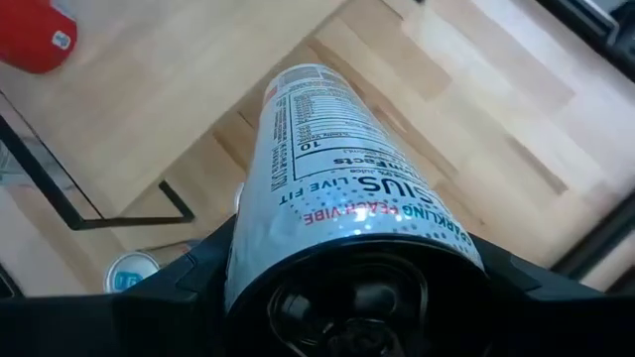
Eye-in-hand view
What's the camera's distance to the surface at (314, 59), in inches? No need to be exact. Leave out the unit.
16

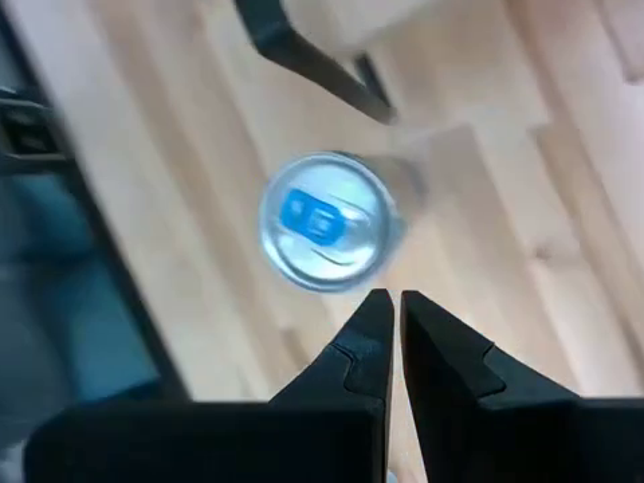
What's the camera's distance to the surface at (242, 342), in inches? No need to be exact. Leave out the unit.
13

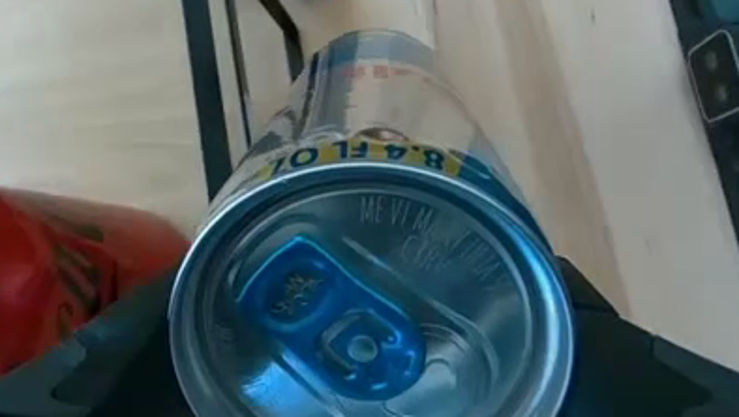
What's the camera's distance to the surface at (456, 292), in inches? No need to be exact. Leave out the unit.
3

